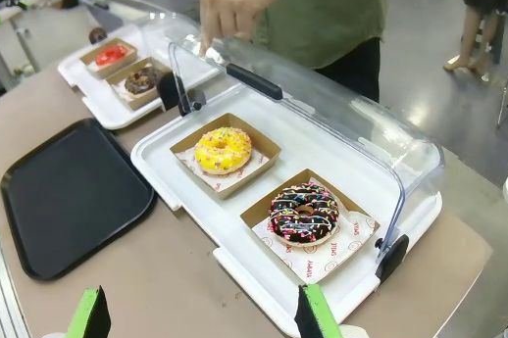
To grasp the yellow donut seen at (223, 150), what opening width is needed (centimetres)? Just the number.
Answer: 9.0
Between the green shirt seen at (332, 6) and the yellow donut seen at (223, 150), what's the distance (centimetres)? Just the number.
Answer: 35.0
What width must the gripper clear to close on the sprinkled chocolate donut seen at (304, 212) (centimetres)? Just the number.
Answer: 8.9
What's the depth of the black tray in this frame (centimetres)? Just the number.
Answer: 62.5
